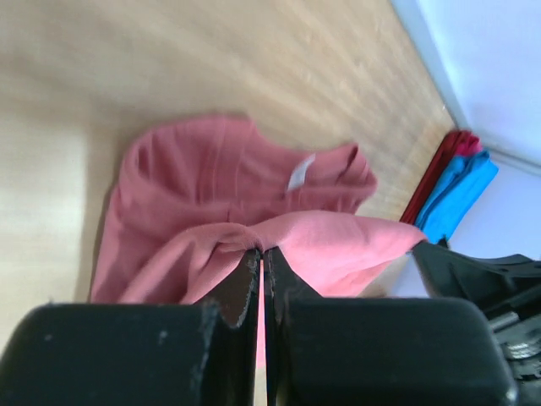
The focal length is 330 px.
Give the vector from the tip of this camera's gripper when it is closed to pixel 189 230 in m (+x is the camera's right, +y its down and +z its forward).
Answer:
(-0.042, -0.004, 0.036)

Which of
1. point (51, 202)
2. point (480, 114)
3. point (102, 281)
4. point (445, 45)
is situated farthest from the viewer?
point (480, 114)

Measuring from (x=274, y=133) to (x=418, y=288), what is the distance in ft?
2.343

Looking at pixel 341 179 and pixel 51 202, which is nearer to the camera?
pixel 51 202

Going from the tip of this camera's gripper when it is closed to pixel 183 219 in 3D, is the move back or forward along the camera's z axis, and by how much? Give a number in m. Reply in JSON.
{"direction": "forward", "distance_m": 0.058}

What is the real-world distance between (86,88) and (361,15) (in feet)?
0.670

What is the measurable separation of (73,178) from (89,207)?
1.8cm

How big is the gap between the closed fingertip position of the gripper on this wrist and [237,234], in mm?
19

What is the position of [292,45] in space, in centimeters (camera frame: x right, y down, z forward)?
(1.4, -10.4, 21.5)

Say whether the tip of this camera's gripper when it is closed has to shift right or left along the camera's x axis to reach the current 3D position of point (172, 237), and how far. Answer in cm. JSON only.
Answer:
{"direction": "left", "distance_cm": 5.9}

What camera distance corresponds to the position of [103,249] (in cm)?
18.3

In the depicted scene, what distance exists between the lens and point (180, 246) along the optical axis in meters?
0.185

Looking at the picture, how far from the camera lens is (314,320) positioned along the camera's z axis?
0.108 feet

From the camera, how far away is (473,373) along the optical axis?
30 mm

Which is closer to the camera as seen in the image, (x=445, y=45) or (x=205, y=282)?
(x=205, y=282)

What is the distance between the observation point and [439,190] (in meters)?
0.540

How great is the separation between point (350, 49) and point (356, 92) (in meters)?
0.043

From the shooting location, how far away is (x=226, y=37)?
0.586 ft

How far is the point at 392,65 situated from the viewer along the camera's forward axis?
315mm

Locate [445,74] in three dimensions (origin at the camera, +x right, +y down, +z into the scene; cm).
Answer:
(23.2, -17.3, 43.7)

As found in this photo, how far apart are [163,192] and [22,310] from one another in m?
0.093

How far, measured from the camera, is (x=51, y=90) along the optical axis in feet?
0.439

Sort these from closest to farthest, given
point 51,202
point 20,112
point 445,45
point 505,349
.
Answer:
point 20,112 → point 51,202 → point 505,349 → point 445,45

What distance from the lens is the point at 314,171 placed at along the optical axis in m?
0.298

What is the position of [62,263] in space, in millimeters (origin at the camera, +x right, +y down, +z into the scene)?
(-110, 31, 173)

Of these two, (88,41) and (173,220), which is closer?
(88,41)
